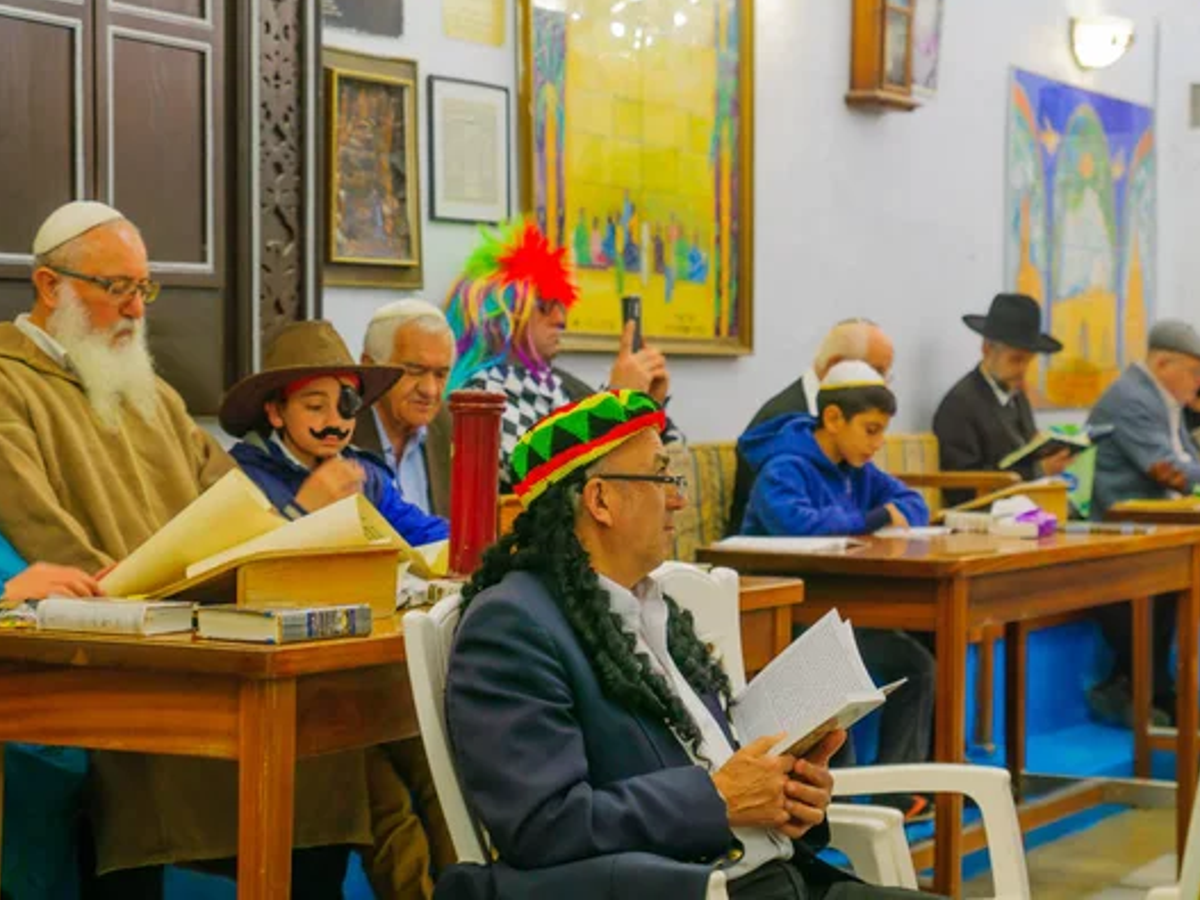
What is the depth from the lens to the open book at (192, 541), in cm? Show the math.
Opposite edges: (104, 595), (248, 477)
Physical size across the line of sight ≈ 26.9 cm
Size in pixels = √((248 − 104)² + (595 − 477)²) = 186 px
Focal length ≈ 2180 px
Distance from the camera = focal length × physical size / size in pixels = 2180 × 26.9 / 186 = 315.3 cm
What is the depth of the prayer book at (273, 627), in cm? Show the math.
Opposite edges: (195, 624), (372, 623)
Physical size across the line of sight ≈ 23.9 cm
Size in pixels = √((372 − 195)² + (624 − 623)²) = 177 px
Distance from the camera = focal length × physical size / size in pixels = 2180 × 23.9 / 177 = 294.4 cm
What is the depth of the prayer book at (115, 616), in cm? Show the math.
Opposite edges: (35, 612), (194, 620)
Physical size across the line of sight ≈ 22.2 cm
Size in pixels = √((194 − 35)² + (620 − 612)²) = 159 px
Distance from the camera = focal length × physical size / size in pixels = 2180 × 22.2 / 159 = 304.4 cm
